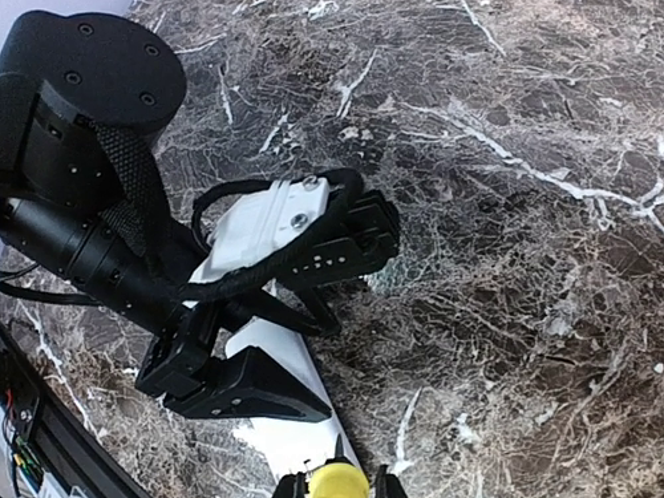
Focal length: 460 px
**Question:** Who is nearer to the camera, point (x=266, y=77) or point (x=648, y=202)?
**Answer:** point (x=648, y=202)

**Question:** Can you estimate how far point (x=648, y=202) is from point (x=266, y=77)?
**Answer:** about 0.329 metres

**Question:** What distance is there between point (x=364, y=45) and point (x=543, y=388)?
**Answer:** about 0.296 metres

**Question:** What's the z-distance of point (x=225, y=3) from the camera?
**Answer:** about 0.475 metres

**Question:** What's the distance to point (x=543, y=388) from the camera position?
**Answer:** about 0.227 metres

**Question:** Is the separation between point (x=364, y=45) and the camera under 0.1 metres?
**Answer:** nope

